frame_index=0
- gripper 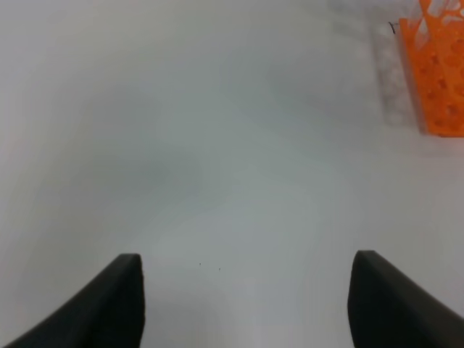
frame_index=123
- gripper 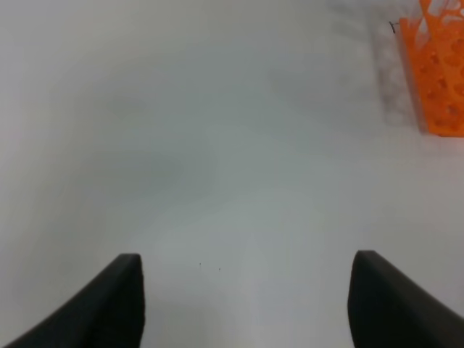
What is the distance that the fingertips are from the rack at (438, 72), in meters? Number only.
0.410

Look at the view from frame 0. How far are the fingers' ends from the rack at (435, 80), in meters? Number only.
0.410

